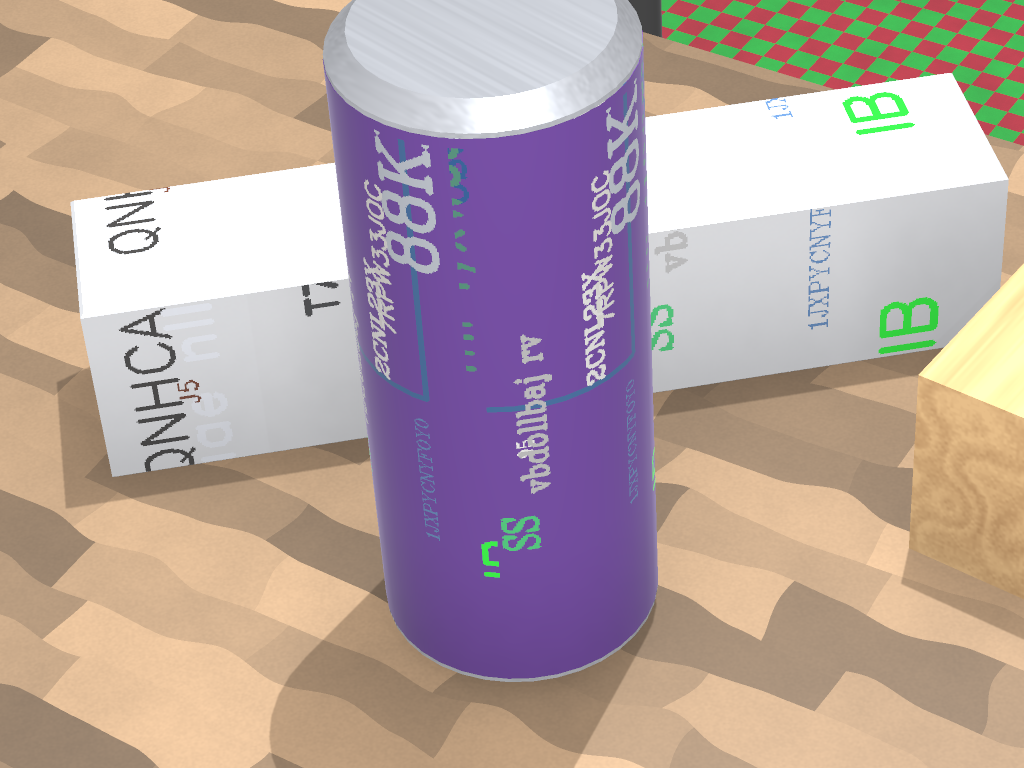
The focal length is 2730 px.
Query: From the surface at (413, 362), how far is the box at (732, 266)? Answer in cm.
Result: roughly 11 cm
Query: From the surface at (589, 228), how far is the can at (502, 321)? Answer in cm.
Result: roughly 2 cm
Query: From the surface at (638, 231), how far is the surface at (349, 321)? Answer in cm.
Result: roughly 10 cm
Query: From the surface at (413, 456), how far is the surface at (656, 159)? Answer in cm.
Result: roughly 11 cm
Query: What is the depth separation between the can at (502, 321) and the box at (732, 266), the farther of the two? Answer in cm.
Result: roughly 10 cm
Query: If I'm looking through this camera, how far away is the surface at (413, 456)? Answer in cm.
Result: roughly 48 cm
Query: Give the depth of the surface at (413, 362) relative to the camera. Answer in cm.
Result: roughly 47 cm
